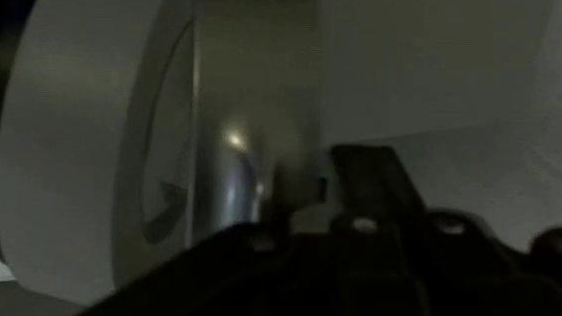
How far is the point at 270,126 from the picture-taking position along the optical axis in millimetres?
135

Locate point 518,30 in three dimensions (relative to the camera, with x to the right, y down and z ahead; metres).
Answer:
(0.106, -0.058, 0.332)

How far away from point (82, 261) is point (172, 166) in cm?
2.8

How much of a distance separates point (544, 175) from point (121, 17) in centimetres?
64.2

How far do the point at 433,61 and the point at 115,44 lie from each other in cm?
19.7

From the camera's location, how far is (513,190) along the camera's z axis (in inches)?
29.85

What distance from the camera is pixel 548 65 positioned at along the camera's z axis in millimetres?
717

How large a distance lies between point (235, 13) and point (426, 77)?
0.195 m

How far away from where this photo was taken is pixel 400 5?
0.291 m

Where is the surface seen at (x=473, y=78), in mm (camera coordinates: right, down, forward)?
(87, -37, 336)

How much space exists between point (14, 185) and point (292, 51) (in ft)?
0.210

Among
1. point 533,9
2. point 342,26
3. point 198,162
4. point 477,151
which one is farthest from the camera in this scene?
point 477,151

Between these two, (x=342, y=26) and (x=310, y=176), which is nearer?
(x=310, y=176)

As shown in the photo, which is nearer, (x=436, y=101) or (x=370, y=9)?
(x=370, y=9)

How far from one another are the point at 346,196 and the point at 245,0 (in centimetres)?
4.3

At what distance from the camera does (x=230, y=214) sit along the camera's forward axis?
13.5 cm

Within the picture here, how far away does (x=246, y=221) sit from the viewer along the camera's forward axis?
4.98 inches

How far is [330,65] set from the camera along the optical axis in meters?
0.287

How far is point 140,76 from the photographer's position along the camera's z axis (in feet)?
0.486

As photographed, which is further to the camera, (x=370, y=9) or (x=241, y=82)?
(x=370, y=9)

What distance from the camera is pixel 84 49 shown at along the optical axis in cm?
14.8

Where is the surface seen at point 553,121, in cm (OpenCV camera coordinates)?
(25.9, -3.6, 71.3)

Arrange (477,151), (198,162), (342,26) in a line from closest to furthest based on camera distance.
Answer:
(198,162)
(342,26)
(477,151)
